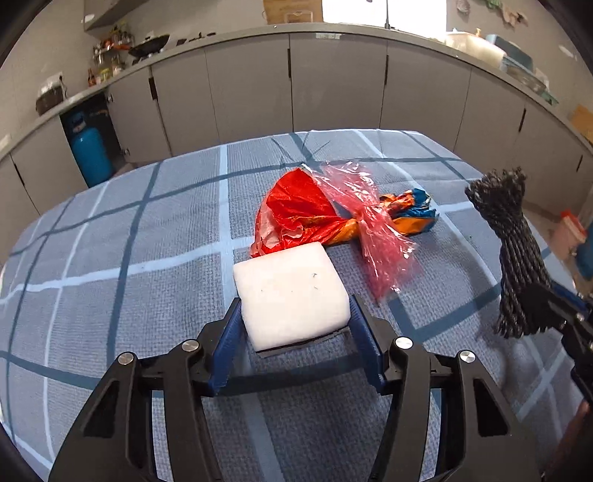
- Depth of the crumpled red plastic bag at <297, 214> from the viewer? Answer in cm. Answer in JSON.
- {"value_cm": 15.8}
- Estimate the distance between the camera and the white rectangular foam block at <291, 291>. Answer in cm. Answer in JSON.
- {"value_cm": 11.8}
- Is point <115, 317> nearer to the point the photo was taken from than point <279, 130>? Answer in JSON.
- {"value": true}
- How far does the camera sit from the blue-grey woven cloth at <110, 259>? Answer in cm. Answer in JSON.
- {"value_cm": 17.0}
